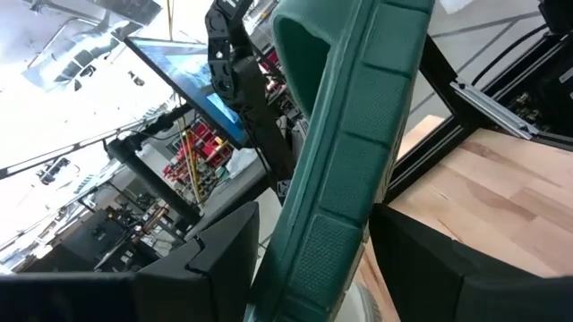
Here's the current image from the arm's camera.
Q: in the gripper frame, how should the end effector translate to align with the teal slide?
=> 9 mm to the right / 60 mm up
